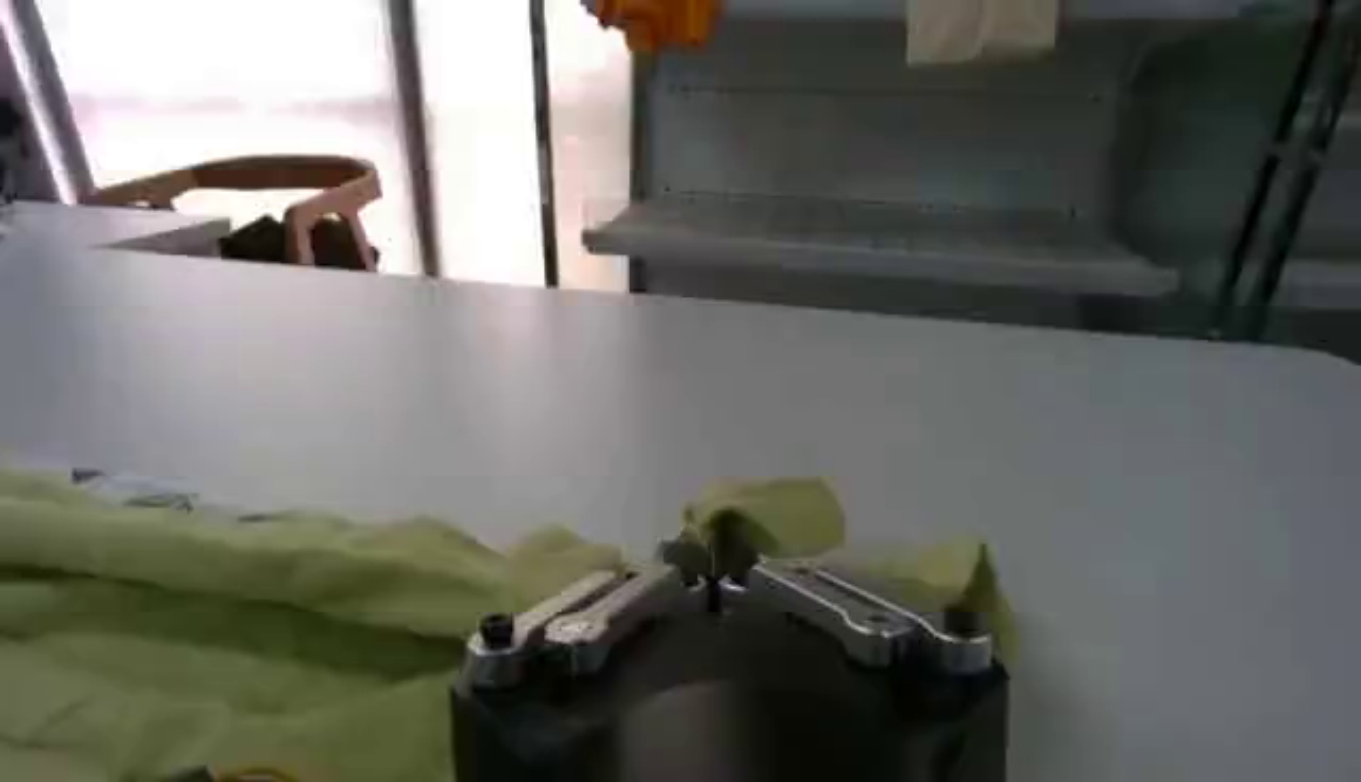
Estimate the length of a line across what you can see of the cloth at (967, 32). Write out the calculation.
Physical span ≈ 18.9 cm
Opposite edges: (909, 32), (1055, 32)
Span in the image = 1055 - 909 = 146 px
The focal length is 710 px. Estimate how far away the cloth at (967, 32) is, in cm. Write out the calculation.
Distance from the camera = focal length · physical span / span in the image = 710 · 18.9 / 146 = 91.9 cm
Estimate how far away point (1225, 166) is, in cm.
93.3
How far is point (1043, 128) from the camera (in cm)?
129.0
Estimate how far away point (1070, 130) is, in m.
1.281
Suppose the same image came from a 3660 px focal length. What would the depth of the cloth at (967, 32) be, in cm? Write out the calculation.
Distance from the camera = focal length · physical span / span in the image = 3660 · 18.9 / 146 = 473.8 cm
